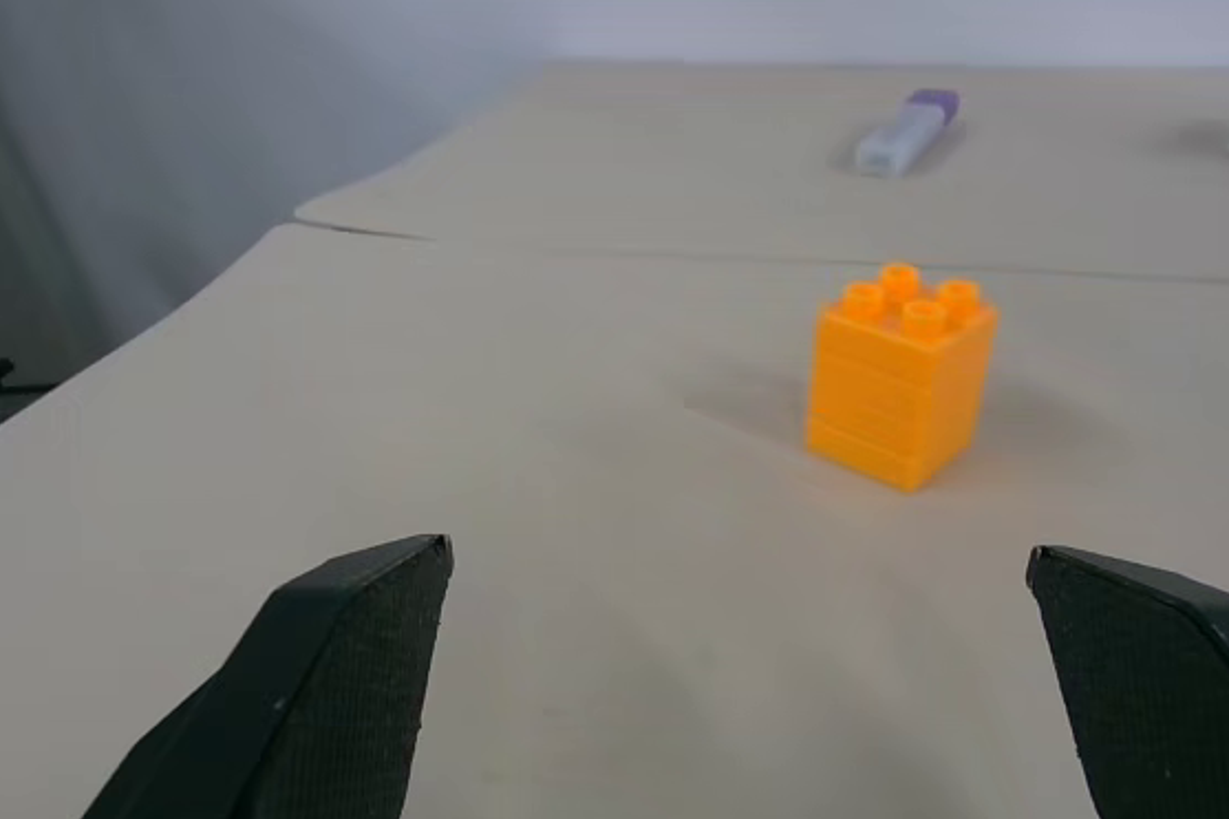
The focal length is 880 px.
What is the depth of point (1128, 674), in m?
0.081
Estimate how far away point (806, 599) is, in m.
0.175
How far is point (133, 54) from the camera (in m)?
0.777
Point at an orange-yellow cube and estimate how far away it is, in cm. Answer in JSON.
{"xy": [901, 347], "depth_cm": 18.9}
